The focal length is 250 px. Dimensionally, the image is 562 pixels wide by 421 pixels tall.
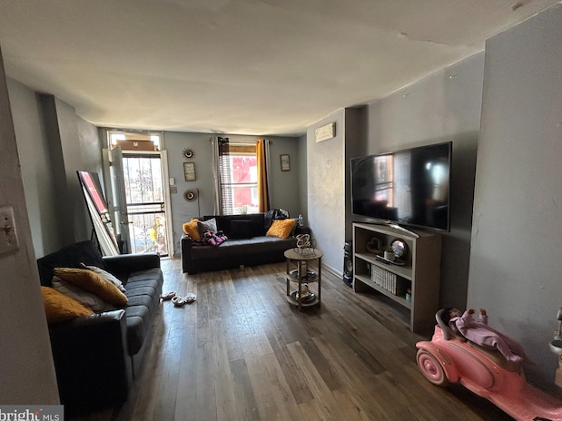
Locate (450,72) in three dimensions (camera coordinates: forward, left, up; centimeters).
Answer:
(204, -142, 116)

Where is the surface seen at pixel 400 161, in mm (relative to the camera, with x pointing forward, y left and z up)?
(2298, -1129, 456)

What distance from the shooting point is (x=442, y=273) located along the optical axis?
7.26 feet

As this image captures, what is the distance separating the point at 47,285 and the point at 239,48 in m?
2.11

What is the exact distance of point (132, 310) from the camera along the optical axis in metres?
1.84

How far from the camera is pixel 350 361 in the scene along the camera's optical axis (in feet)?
5.94

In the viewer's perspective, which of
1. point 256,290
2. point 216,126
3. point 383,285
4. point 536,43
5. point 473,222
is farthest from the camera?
point 216,126

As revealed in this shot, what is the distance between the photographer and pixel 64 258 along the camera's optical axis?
2.02 meters

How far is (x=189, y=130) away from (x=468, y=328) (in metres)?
4.44

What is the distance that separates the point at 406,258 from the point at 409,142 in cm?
117

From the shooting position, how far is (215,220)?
4277 mm

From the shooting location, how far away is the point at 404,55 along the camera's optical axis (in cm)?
181

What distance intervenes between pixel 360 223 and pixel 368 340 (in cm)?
121

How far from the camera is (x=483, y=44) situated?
167 centimetres

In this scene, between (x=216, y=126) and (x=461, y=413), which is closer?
(x=461, y=413)

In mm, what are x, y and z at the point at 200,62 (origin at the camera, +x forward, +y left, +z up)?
(1826, 599, 1100)

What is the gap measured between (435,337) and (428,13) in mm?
2015

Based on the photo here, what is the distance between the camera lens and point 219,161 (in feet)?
15.3

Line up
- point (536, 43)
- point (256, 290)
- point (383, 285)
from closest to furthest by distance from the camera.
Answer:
point (536, 43) < point (383, 285) < point (256, 290)

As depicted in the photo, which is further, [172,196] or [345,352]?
[172,196]

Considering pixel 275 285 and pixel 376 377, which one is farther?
pixel 275 285

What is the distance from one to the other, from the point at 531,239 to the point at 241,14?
2.08 m

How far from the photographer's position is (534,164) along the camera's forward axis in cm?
139
